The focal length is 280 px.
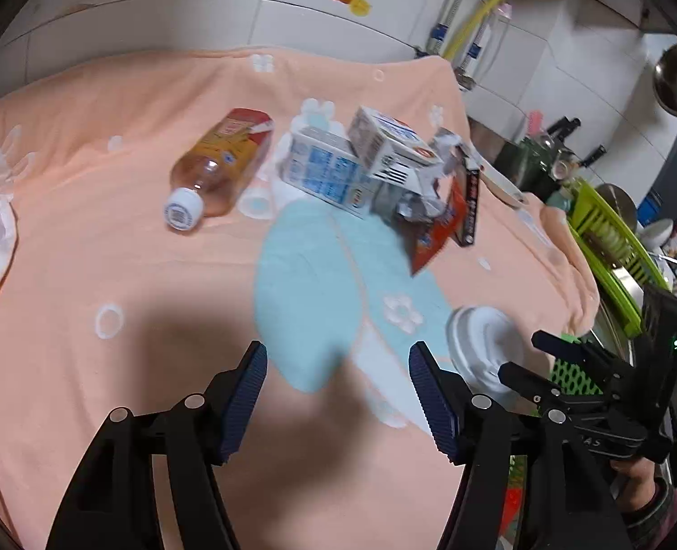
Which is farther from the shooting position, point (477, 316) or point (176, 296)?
point (477, 316)

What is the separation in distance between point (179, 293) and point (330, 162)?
0.192m

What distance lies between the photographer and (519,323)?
0.266 meters

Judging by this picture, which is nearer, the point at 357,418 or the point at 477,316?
the point at 357,418

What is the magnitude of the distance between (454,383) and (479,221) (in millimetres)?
385

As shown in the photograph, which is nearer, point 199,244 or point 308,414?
point 308,414

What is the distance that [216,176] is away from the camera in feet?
0.653

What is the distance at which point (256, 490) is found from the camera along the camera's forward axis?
10.8 centimetres

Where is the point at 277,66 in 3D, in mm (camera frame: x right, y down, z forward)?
(-86, -294, 306)

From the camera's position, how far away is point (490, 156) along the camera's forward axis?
646 mm

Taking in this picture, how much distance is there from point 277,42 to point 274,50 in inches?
0.74

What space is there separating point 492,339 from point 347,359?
13.1 cm

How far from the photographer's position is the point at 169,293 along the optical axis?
0.554ft

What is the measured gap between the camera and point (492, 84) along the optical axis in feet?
1.829

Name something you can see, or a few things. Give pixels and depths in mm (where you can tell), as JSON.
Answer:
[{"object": "amber bottle", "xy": [221, 165], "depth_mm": 197}, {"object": "green dish rack", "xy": [615, 242]}]

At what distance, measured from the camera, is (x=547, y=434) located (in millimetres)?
50

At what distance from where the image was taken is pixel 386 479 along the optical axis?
13.1cm

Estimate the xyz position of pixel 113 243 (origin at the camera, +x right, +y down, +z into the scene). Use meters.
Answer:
(-0.189, -0.027, 0.176)
